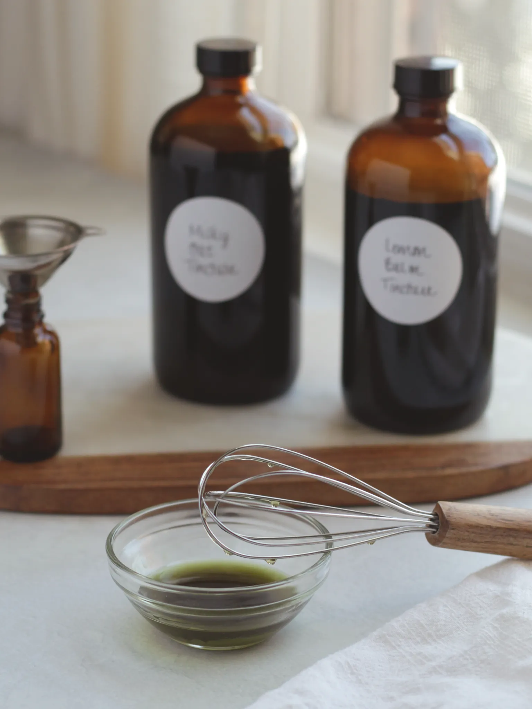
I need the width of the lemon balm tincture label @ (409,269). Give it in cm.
5.1 cm
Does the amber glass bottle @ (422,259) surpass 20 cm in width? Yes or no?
no
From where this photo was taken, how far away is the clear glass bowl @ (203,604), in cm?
Around 63.6 cm.
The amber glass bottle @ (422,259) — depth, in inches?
30.0 in, roughly.
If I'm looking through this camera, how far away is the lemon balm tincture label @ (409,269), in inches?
30.2 in from the camera.
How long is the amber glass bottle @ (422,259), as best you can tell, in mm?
173 mm or so.
